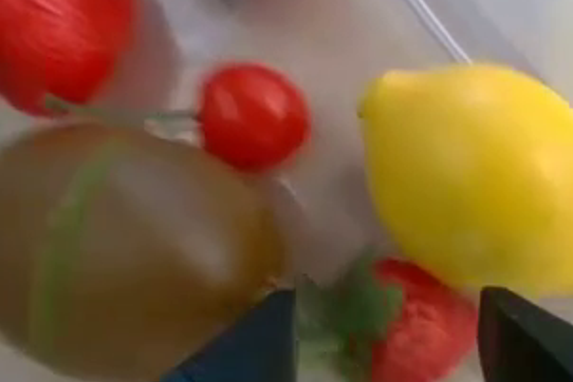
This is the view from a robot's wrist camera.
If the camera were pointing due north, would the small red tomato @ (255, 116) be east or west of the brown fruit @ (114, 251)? East.
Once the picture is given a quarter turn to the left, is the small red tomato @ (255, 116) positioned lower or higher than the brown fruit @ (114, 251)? Higher.
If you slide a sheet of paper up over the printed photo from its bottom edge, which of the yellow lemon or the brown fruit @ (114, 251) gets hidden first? The brown fruit.
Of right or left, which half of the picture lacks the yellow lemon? Left.
